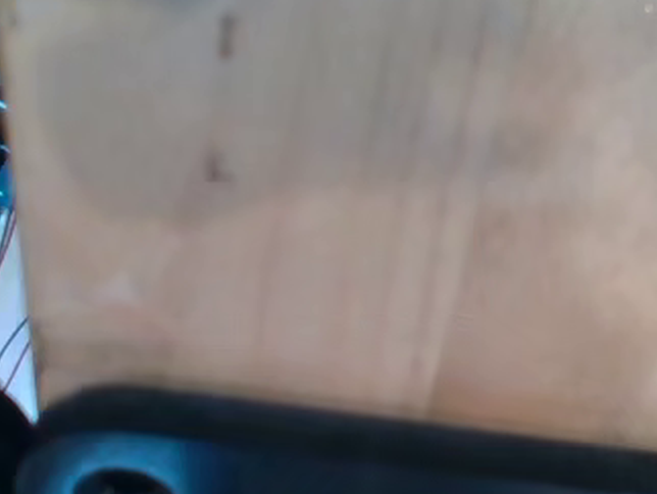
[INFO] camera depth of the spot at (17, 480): 14 cm
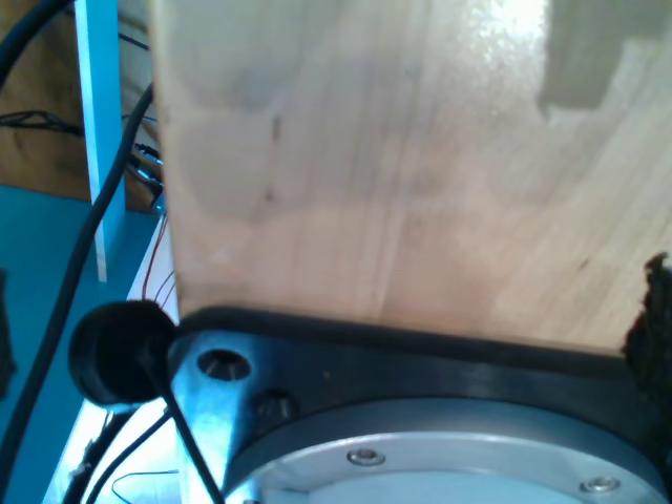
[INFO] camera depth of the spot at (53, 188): 107 cm
